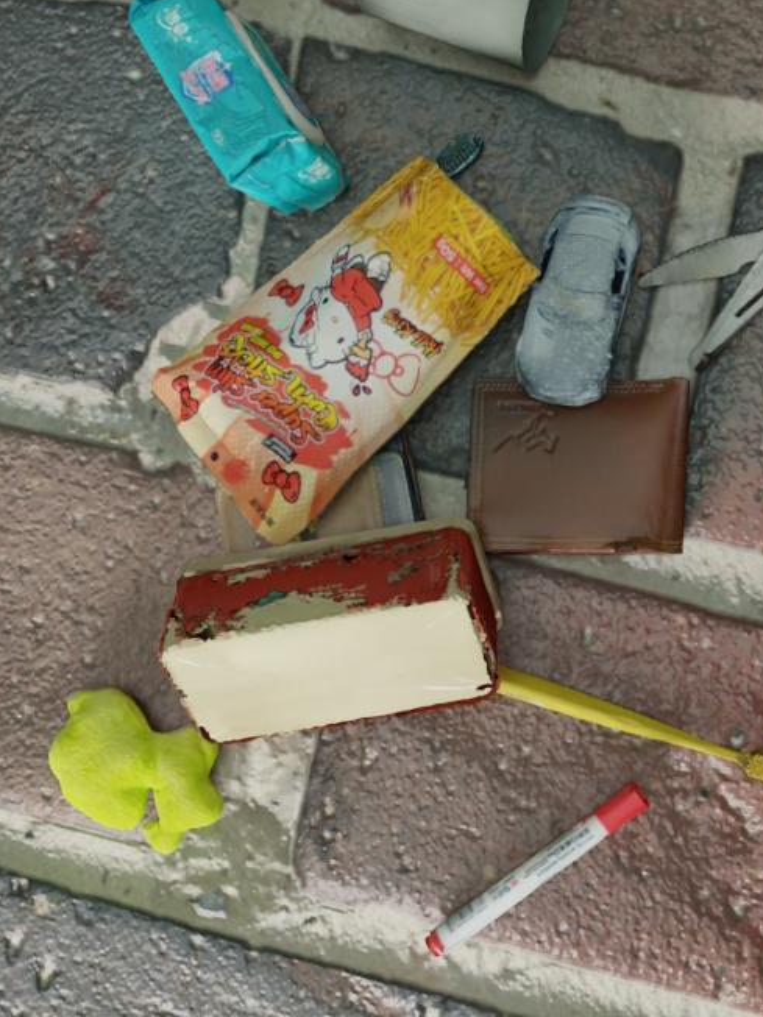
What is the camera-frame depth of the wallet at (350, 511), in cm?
80.8
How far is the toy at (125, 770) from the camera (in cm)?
80.8
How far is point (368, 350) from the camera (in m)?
0.75
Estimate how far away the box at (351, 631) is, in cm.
75.9
